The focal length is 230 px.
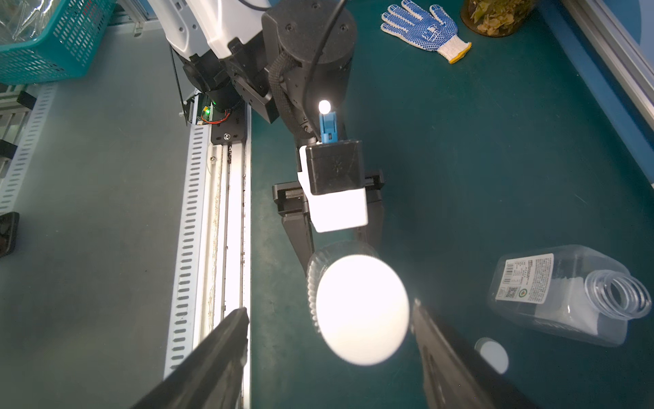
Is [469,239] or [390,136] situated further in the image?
[390,136]

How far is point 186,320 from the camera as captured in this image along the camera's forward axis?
372 mm

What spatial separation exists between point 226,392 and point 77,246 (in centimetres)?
55.1

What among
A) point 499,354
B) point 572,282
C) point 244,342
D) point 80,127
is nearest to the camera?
point 244,342

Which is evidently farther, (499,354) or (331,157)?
(499,354)

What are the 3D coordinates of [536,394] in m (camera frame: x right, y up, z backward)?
(0.287, -0.261, -0.315)

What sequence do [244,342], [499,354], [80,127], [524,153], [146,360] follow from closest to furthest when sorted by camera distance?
[244,342] < [499,354] < [146,360] < [524,153] < [80,127]

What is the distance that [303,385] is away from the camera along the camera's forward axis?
1.092ft

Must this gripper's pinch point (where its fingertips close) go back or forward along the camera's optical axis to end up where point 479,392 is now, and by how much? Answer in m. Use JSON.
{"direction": "back", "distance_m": 0.035}

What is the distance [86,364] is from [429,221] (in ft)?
1.947

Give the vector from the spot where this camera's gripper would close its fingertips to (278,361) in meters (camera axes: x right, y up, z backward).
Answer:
(-0.079, -0.187, -0.251)

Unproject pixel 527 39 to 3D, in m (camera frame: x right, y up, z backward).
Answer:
(0.474, 0.334, -0.541)

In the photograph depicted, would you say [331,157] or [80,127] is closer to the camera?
[331,157]

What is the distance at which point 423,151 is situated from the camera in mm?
454

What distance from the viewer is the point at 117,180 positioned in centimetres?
46.9

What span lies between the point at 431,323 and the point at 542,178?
0.493 m

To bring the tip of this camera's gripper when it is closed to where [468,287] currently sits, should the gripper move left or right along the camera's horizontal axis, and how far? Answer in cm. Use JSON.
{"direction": "right", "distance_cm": 22.0}

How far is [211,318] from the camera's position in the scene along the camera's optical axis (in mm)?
370

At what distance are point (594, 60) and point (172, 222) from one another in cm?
90.5

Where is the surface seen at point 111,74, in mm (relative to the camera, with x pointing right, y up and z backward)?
(-544, 274, -574)

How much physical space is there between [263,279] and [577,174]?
59.2 centimetres

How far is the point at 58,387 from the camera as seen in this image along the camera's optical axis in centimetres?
34.9

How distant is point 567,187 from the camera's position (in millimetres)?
413

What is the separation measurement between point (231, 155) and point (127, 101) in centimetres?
31.2

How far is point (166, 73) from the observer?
0.565 metres

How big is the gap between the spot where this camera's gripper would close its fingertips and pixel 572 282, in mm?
290

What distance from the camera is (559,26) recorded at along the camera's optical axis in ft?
1.744
